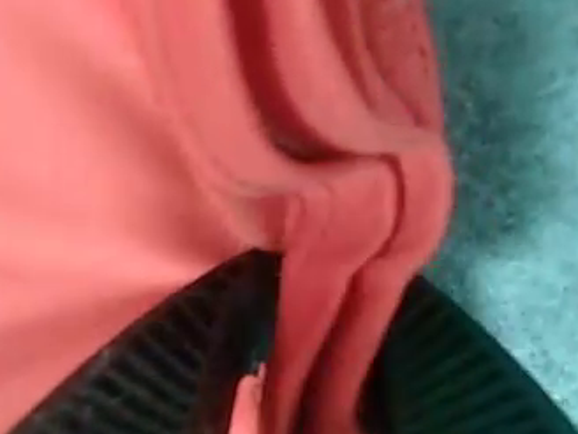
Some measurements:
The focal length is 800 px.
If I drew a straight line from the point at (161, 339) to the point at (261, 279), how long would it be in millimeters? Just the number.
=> 19
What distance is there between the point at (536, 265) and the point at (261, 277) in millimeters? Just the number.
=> 42
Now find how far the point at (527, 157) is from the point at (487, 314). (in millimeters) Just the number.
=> 29
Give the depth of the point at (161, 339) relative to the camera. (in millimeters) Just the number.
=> 108
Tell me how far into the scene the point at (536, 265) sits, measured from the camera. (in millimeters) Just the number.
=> 121
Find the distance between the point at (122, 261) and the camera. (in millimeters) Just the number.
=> 123
